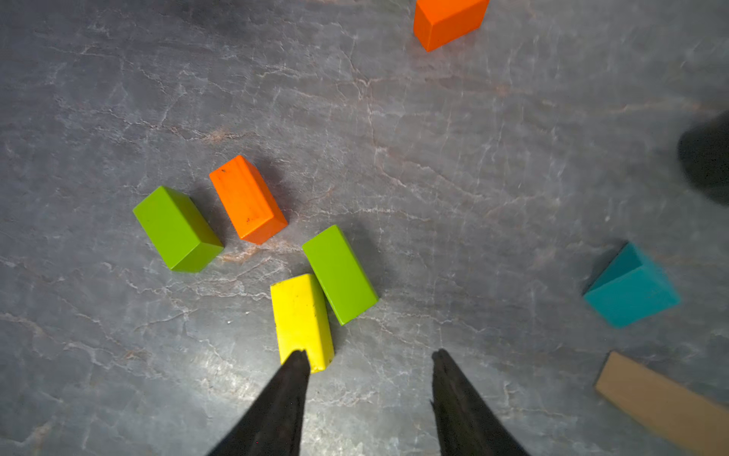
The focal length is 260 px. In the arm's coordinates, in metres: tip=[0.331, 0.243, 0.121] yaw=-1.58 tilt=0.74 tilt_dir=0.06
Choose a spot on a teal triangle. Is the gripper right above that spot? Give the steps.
Teal triangle: pixel (631, 285)
Going straight down, the gripper lands at: (374, 332)
Error right in the image ≈ 0.179 m
Error up in the image ≈ 0.033 m
Image right, in the arm's axes = (cos(yaw), sin(yaw)) = (cos(-1.58), sin(-1.58)) = (-0.009, -1.000)
Image up, in the arm's axes = (-sin(yaw), cos(yaw)) = (1.000, -0.009)
Move = error right * image right + error up * image up = 0.179 * (-0.009, -1.000) + 0.033 * (1.000, -0.009) = (0.031, -0.179) m
Target = tip + move = (0.331, 0.243) + (0.031, -0.179) = (0.362, 0.064) m
Length of the move = sqrt(0.031^2 + (-0.179)^2) = 0.182 m
Lined up (within 0.02 m)? 0.182 >= 0.02, so no
